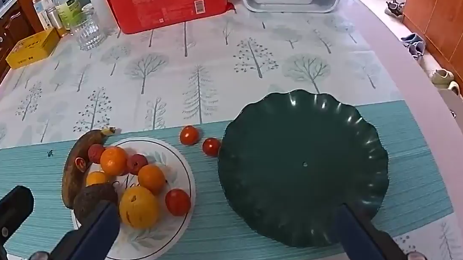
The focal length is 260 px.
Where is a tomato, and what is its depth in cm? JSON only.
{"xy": [178, 202], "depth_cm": 31.9}
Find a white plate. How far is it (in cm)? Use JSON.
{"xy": [135, 246], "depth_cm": 30.3}
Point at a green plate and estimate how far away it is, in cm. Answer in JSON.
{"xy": [298, 154], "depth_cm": 36.7}
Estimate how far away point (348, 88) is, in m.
0.454
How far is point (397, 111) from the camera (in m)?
0.413
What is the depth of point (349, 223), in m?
0.098
